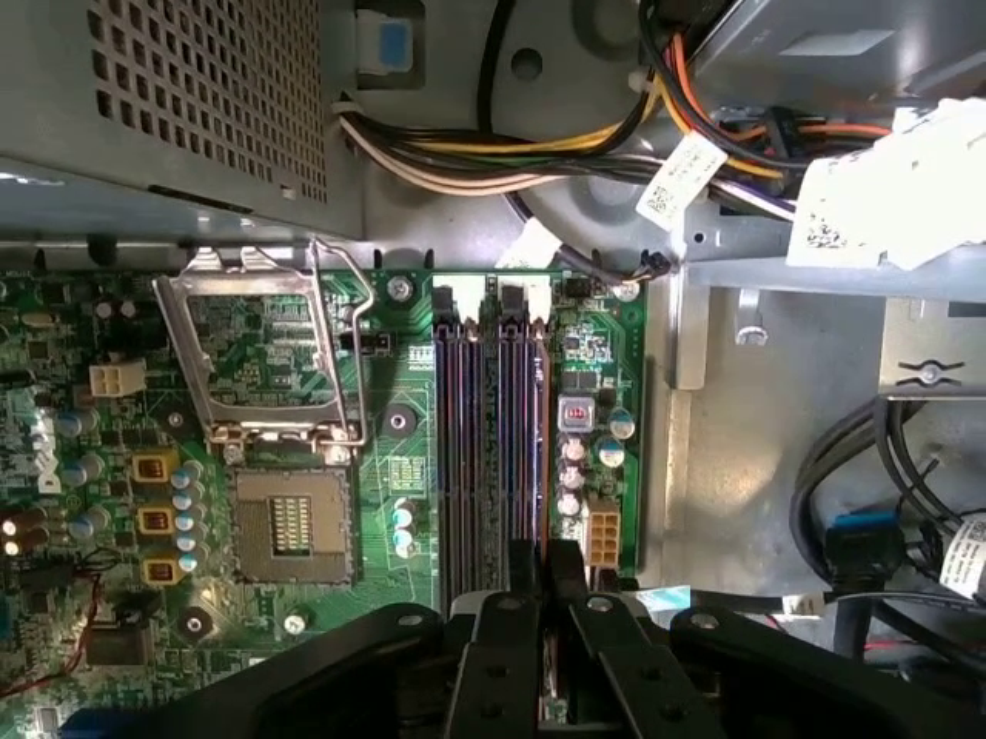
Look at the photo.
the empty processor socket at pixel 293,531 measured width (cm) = 3.8
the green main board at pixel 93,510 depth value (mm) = 208
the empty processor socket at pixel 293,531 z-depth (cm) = 20.9
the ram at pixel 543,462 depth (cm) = 19.5
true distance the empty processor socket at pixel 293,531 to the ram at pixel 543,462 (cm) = 9.0
